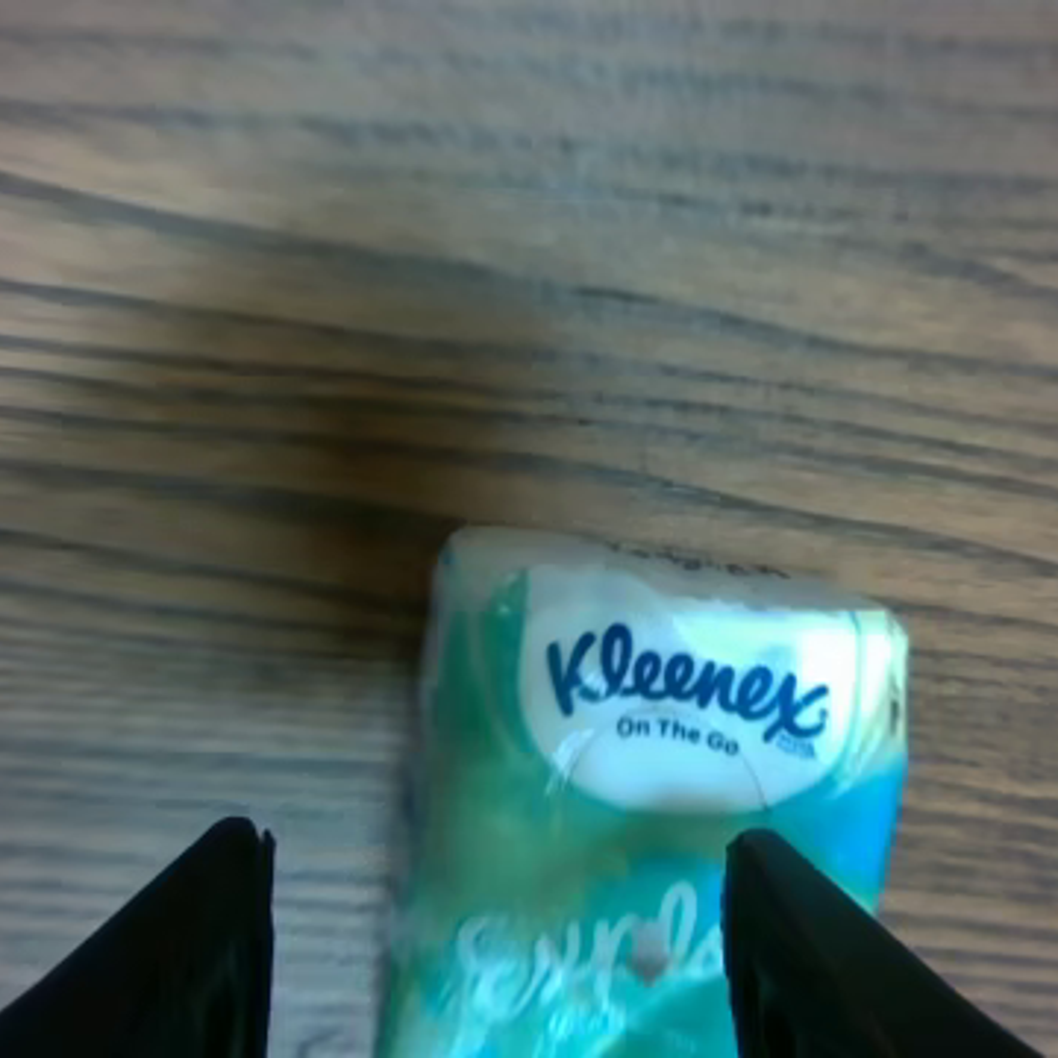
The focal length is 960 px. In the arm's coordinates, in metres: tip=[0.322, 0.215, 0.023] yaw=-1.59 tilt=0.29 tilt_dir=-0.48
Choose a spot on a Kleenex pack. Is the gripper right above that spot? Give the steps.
Kleenex pack: pixel (665, 706)
Spot straight below the gripper: (512, 838)
Error right in the image ≈ 0.017 m
Error up in the image ≈ 0.014 m
Image right, in the arm's axes = (cos(yaw), sin(yaw)) = (cos(-1.59), sin(-1.59)) = (-0.019, -1.000)
Image up, in the arm's axes = (-sin(yaw), cos(yaw)) = (1.000, -0.019)
Move = error right · image right + error up · image up = 0.017 · (-0.019, -1.000) + 0.014 · (1.000, -0.019) = (0.014, -0.017) m
Goal = tip + move = (0.322, 0.215) + (0.014, -0.017) = (0.336, 0.198) m
Length of the move = √(0.014² + (-0.017)²) = 0.022 m
Lined up (within 0.02 m)? 0.022 ≥ 0.02, so no
